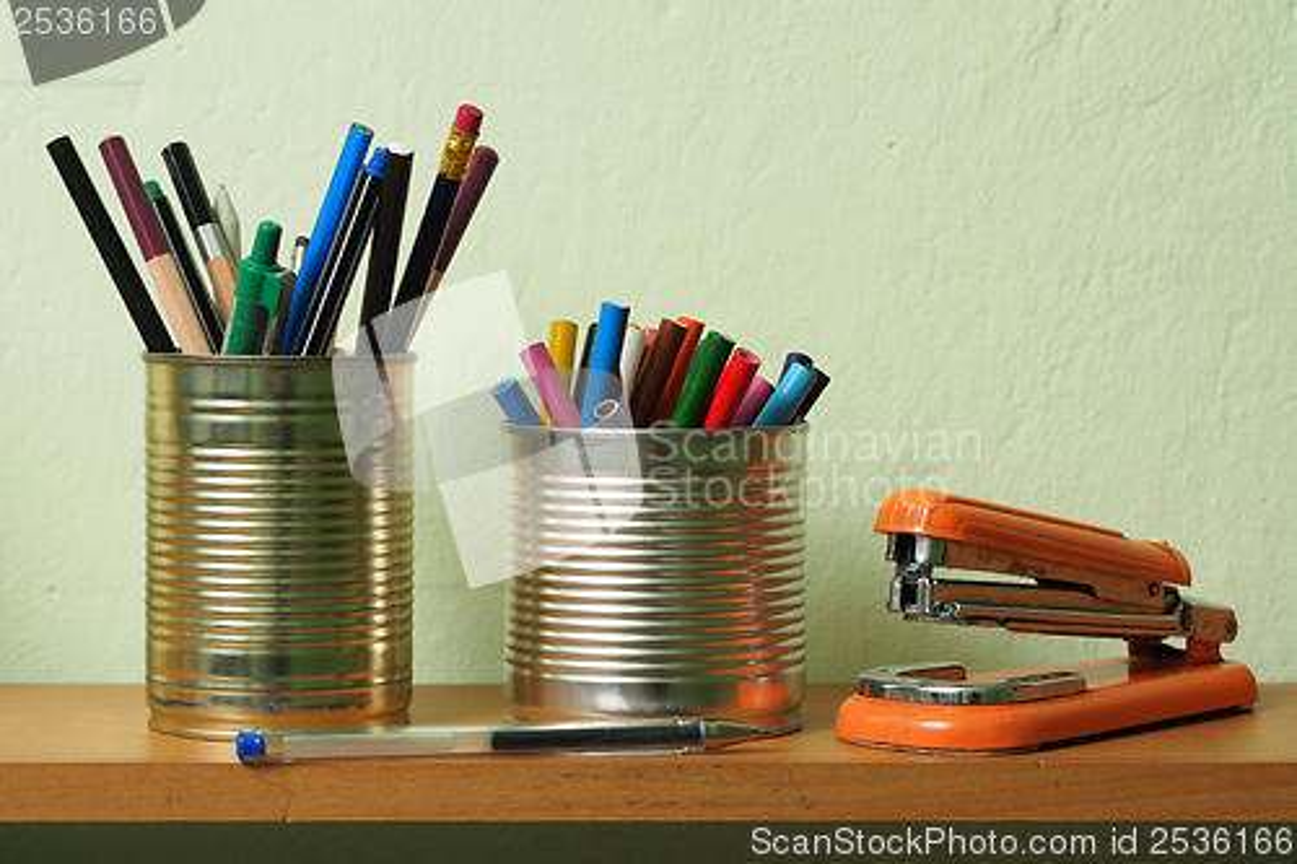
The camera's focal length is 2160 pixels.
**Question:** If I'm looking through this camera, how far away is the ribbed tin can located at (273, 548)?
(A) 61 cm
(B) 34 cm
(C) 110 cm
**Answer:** A

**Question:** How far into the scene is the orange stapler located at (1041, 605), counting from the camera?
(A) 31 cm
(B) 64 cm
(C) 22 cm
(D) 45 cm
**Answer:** B

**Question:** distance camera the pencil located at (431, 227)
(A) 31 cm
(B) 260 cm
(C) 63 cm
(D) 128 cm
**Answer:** C

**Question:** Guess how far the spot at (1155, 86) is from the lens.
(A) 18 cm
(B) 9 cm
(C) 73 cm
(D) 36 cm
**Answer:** C

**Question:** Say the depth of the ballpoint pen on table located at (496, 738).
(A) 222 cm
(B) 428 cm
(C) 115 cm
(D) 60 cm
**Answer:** D

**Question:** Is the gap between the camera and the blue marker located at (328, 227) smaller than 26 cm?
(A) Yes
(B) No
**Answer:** B

